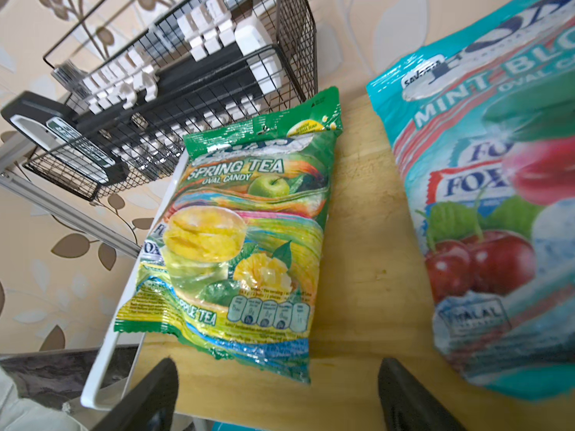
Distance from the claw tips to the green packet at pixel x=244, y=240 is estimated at 63 millimetres.
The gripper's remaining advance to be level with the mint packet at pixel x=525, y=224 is 6 millimetres.
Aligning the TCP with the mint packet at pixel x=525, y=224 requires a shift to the right.
